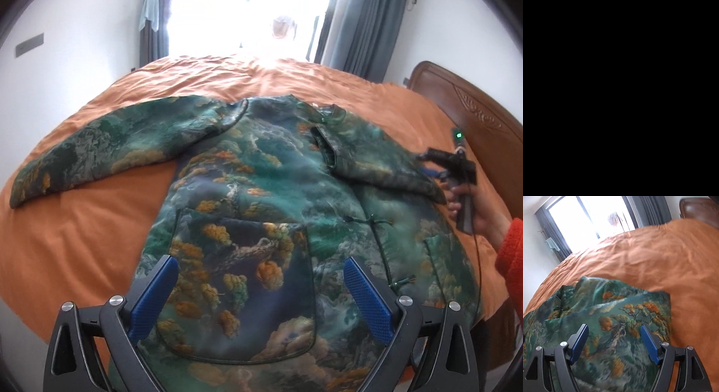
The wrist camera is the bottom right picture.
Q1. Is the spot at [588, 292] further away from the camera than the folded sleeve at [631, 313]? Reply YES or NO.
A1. YES.

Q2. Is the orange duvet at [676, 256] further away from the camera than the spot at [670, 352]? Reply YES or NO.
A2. YES.

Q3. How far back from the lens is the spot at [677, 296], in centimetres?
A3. Roughly 18.8 centimetres.

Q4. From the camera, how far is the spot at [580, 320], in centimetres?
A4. Roughly 17.3 centimetres.

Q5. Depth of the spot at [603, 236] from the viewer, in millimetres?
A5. Roughly 1997 millimetres.

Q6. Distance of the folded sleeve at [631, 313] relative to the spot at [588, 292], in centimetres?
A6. Roughly 16.1 centimetres.

